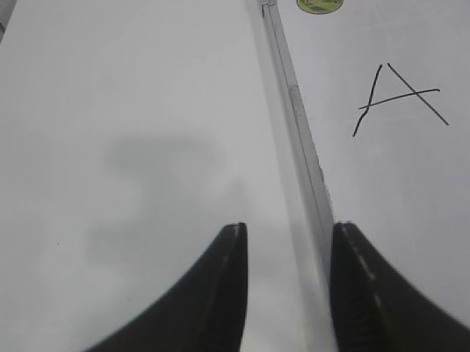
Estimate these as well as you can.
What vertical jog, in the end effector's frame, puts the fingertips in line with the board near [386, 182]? Down: 8.6 centimeters
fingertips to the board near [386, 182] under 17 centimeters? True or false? False
